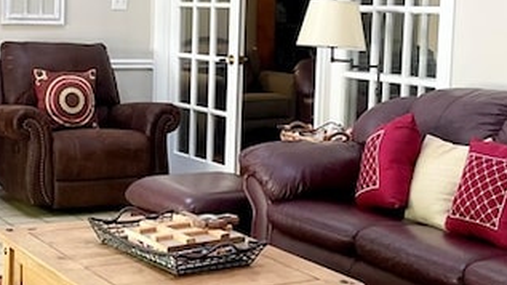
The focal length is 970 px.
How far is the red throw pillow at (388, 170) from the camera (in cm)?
370.1
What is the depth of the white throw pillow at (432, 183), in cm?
355.3
